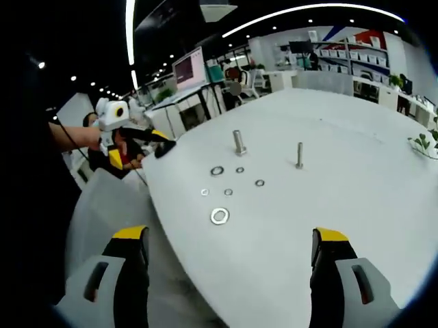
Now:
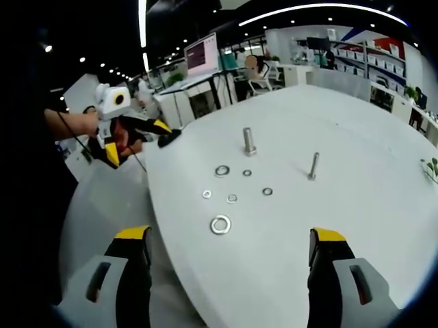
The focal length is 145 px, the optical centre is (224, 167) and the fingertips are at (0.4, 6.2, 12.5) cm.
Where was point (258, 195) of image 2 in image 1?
[251, 187]
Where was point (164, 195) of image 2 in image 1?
[165, 199]
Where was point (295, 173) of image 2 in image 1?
[284, 165]
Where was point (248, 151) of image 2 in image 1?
[239, 151]
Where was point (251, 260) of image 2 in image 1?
[250, 245]
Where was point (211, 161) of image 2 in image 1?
[206, 164]
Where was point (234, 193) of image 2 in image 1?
[229, 187]
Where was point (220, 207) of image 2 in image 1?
[218, 201]
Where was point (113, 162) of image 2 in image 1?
[116, 167]
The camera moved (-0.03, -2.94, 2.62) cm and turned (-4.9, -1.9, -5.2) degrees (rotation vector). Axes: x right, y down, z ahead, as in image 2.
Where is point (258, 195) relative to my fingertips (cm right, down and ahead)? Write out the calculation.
Same point in image 1: (251, 187)
Lens distortion: small
With the camera's turn undone = (251, 187) rotated by (4.9, 1.9, 5.2) degrees = (254, 177)
Parallax in y = 177 − 195 = -18 px
Pixels from centre = 177 − 167 = 10 px
Depth = (focal length × move down − pixels from centre × move ahead) / parallax = (145 × (-2.94) − 10 × 2.62) / (-18) = (-426.3 − 26.2) / (-18) = -452.5 / (-18) = 25.1 cm
Right of the camera ≈ 6.1 cm
Down from the camera ≈ 5.1 cm
Offset = (right, down, depth) − fingertips = (6.1, 5.1, 25.1) − (0.4, 6.2, 12.5) = (5.7, -1.1, 12.6) cm
Between the fingers? no
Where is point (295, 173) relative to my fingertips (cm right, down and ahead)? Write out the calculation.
Same point in image 1: (284, 165)
Lens distortion: small
With the camera's turn undone = (284, 165) rotated by (4.9, 1.9, 5.2) degrees = (290, 158)
Parallax in y = 158 − 173 = -15 px
Pixels from centre = 158 − 167 = -9 px
Depth = (focal length × move down − pixels from centre × move ahead) / parallax = (145 × (-2.94) − (-9) × 2.62) / (-15) = (-426.3 − (-23.58)) / (-15) = -402.72 / (-15) = 26.8 cm
Right of the camera ≈ 14.3 cm
Down from the camera ≈ 1.2 cm
Offset = (right, down, depth) − fingertips = (14.3, 1.2, 26.8) − (0.4, 6.2, 12.5) = (13.9, -5.0, 14.3) cm
Between the fingers? no
